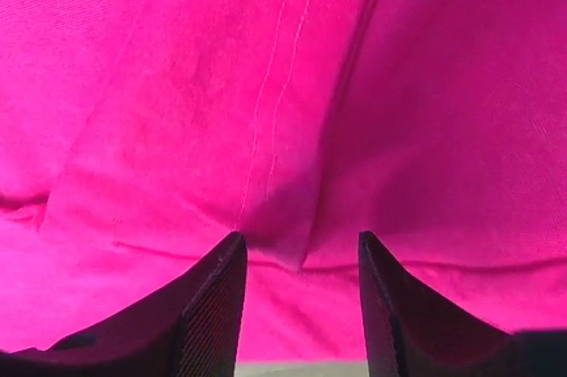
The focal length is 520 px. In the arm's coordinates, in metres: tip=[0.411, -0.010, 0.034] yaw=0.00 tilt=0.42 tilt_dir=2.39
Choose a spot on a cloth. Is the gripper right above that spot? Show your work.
Cloth: at (466, 59)
Spot straight below the gripper: (309, 224)
Error right in the picture ≈ 0.039 m
Error up in the picture ≈ 0.055 m
Picture right, in the arm's axes = (cos(yaw), sin(yaw)) = (cos(0.00), sin(0.00)) = (1.000, 0.000)
Picture up, in the arm's axes = (-sin(yaw), cos(yaw)) = (0.000, 1.000)
Move = error right × picture right + error up × picture up = 0.039 × (1.000, 0.000) + 0.055 × (0.000, 1.000) = (0.039, 0.055) m
Goal = tip + move = (0.411, -0.010) + (0.039, 0.055) = (0.450, 0.045) m
Distance to move = √(0.039² + 0.055²) = 0.067 m
Lined up (within 0.02 m)? 0.067 ≥ 0.02, so no
